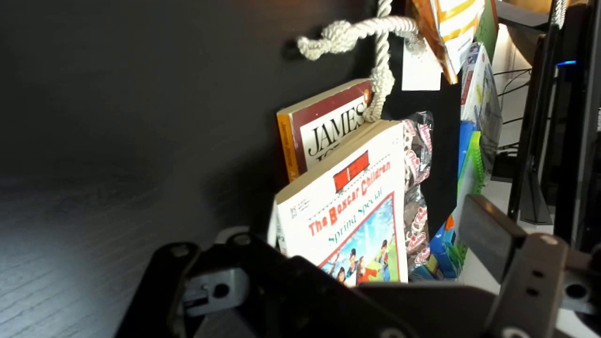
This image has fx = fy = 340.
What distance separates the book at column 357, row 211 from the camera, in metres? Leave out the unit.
0.249
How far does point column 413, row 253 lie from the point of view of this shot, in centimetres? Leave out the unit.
38.8
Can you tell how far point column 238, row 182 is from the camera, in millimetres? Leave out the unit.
211
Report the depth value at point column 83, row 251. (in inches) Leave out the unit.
5.8
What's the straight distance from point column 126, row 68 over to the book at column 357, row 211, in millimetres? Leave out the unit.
169
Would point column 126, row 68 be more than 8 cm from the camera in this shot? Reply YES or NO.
YES
